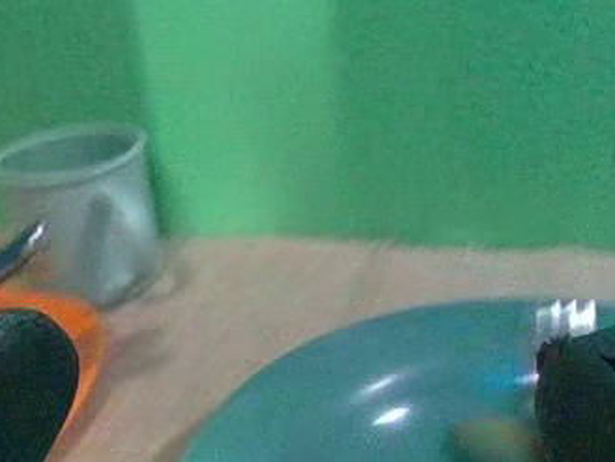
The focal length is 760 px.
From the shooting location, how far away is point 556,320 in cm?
31.4

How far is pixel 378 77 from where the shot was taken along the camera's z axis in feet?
1.36

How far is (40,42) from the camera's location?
44.5 centimetres

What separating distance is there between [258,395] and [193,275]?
165 mm

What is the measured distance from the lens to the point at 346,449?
273 millimetres

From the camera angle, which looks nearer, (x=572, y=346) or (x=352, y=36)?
(x=572, y=346)

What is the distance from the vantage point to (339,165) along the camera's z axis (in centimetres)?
43.9

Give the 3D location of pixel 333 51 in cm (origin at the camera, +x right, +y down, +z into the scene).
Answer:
(1.2, -9.3, 41.4)

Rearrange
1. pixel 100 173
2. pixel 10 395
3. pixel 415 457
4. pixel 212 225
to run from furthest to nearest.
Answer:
pixel 212 225, pixel 100 173, pixel 415 457, pixel 10 395

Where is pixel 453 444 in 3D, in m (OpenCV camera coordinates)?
(0.053, 0.078, 0.280)

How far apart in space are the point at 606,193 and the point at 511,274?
64 mm

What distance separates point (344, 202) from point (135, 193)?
12.3cm

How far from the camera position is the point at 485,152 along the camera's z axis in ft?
1.38

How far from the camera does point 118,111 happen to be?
454mm

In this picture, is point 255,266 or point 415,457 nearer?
point 415,457

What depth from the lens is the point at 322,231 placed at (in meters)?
0.46

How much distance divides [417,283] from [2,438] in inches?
13.61

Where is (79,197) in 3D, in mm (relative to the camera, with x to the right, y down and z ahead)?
(-114, -16, 374)

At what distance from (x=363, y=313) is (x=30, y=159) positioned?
0.20 metres

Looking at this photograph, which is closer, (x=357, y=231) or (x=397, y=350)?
(x=397, y=350)

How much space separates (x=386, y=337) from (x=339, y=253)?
0.459 feet

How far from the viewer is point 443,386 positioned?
300 mm

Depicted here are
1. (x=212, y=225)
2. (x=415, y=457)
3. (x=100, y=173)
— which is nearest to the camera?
(x=415, y=457)
